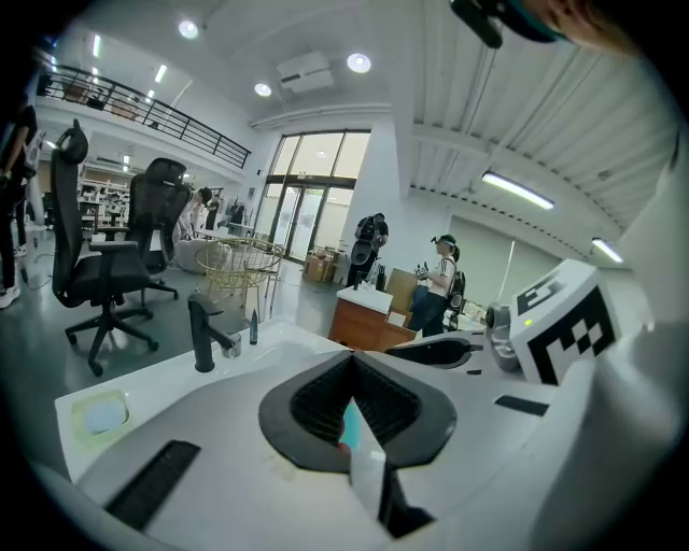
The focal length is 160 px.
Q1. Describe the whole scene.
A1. A gripper with dark, ridged fingers is in the foreground, above a white sink counter with a black faucet and a soap-like white item in a pale green dish. Behind it is a spacious white room with black office chairs, a gold wire stand, cardboard boxes and several people. Glass doors stand at the back, and a railed upper level runs along the left.

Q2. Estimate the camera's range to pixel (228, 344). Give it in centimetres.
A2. About 23 cm.

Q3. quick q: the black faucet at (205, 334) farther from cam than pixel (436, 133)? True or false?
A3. false

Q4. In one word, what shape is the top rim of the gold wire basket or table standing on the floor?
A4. Round

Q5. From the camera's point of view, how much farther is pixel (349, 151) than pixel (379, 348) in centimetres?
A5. by 266 cm

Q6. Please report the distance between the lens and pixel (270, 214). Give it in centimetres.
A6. The camera is 467 cm from pixel (270, 214).

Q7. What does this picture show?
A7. It shows a fisheye view from a gripper over a white sink counter with a black faucet, in a large bright room with office chairs and people.

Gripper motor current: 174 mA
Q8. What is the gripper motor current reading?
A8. The gripper motor current is 174 mA.

